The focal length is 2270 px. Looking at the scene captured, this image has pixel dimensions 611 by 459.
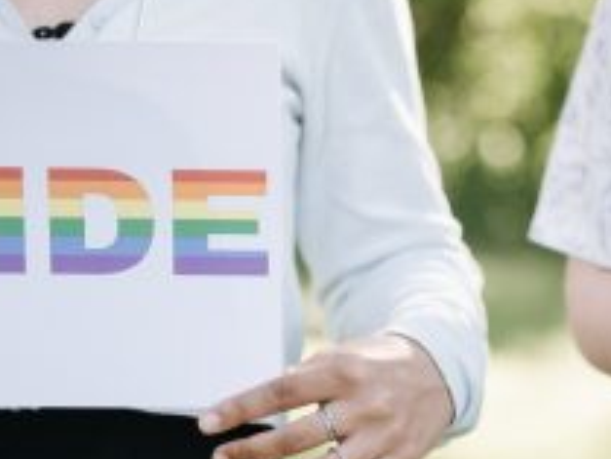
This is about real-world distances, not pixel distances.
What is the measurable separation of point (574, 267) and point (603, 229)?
0.07 metres

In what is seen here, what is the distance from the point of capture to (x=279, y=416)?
2.17 metres

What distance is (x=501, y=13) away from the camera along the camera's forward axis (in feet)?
57.8

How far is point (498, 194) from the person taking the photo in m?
14.3

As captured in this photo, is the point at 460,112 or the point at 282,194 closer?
the point at 282,194

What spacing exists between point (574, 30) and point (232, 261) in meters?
15.3

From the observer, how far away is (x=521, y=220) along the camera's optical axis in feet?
45.4

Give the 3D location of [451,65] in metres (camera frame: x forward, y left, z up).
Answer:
(17.76, -1.14, 1.28)

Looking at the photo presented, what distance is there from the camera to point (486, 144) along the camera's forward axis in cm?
1711

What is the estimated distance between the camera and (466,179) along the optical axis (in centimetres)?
1464

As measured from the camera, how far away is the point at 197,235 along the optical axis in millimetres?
1970

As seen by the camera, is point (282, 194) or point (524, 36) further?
point (524, 36)

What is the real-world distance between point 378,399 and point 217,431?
0.46 feet

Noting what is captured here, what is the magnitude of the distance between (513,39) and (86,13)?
614 inches

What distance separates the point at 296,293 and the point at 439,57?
51.5 ft

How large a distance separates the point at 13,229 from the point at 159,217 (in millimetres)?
130

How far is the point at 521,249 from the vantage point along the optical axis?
42.1ft

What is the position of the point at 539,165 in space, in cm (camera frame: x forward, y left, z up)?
(1615, -167, 46)

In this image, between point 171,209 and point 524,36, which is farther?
point 524,36

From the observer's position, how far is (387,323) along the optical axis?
6.82ft

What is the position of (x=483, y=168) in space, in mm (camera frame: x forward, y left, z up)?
(15043, -1182, 407)
